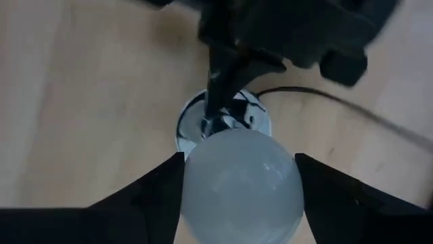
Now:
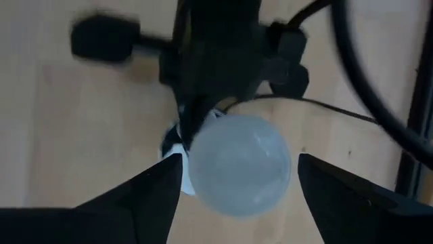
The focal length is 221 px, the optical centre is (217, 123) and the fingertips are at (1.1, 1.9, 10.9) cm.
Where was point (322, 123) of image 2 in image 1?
[356, 129]
